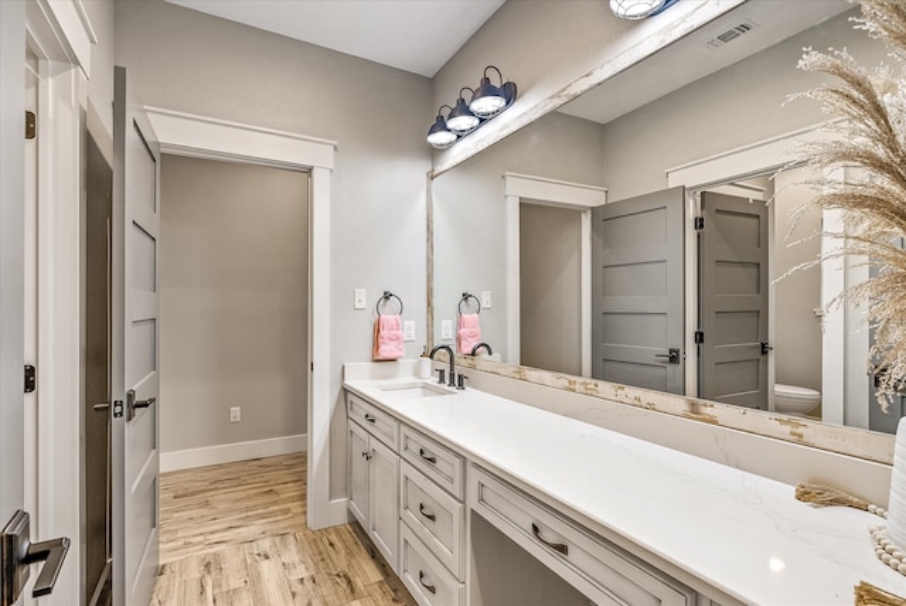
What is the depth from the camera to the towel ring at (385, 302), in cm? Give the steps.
Opposite edges: (375, 306), (403, 306)
Physical size across the view ~ 17.2 cm
Size in the image = 403 - 375 = 28 px
Focal length ~ 460 px
Distance = focal length * physical size / size in the image = 460 * 17.2 / 28 = 282.6 cm
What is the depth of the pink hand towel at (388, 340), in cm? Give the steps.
Opposite edges: (388, 314), (388, 360)
Physical size across the view ~ 27.8 cm
Size in the image = 360 - 314 = 46 px
Distance = focal length * physical size / size in the image = 460 * 27.8 / 46 = 278.0 cm
